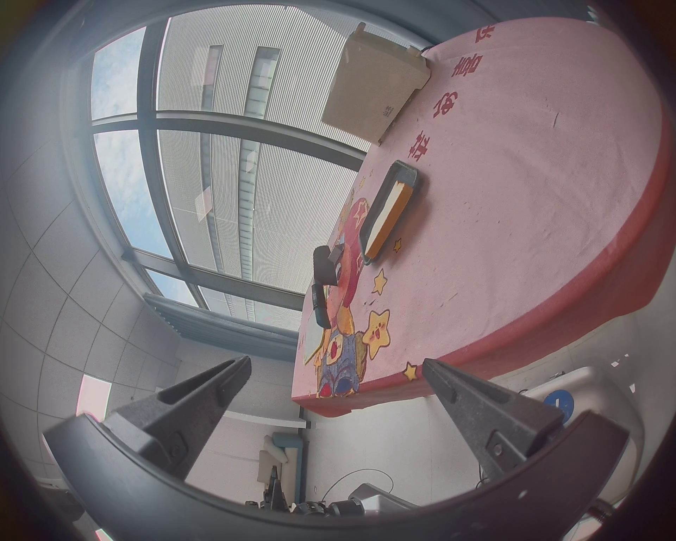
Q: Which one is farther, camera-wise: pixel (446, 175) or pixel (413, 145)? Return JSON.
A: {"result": "pixel (413, 145)"}
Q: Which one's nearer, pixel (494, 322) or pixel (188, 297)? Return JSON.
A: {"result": "pixel (494, 322)"}
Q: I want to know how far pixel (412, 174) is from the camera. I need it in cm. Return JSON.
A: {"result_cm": 21}
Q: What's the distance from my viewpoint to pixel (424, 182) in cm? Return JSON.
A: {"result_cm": 20}
